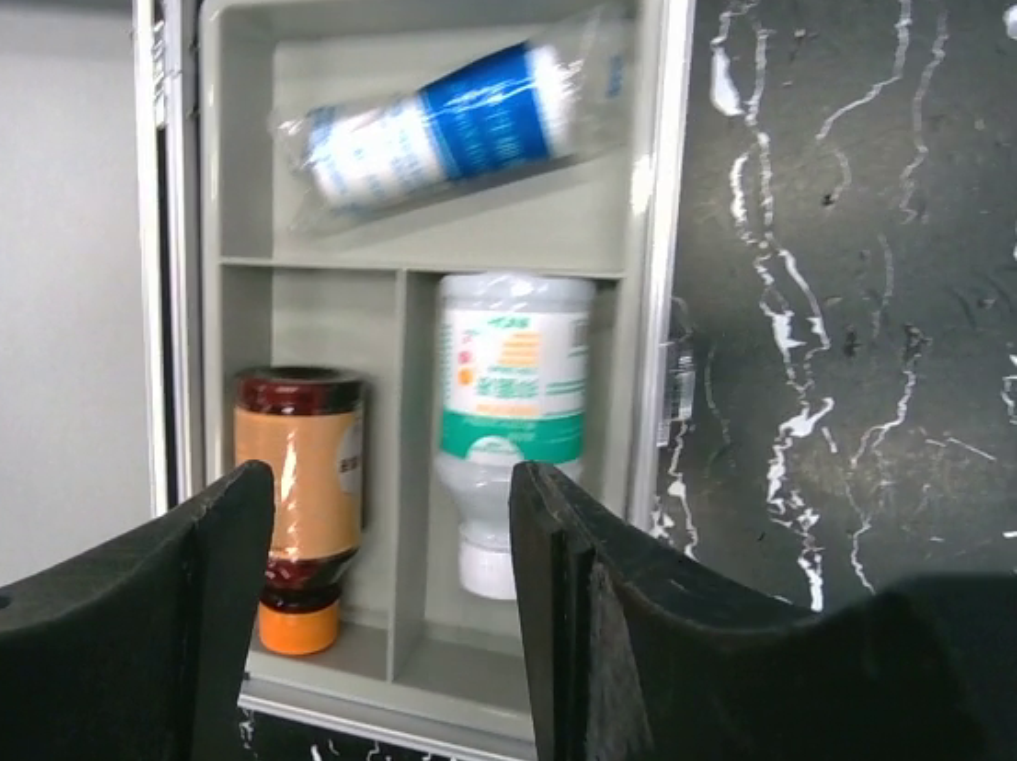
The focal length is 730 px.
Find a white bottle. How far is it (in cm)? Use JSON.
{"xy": [512, 326], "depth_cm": 20.4}
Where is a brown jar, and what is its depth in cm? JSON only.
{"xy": [300, 414], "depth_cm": 23.1}
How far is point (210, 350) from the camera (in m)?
0.25
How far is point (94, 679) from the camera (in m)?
0.07
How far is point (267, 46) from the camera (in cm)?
24.3
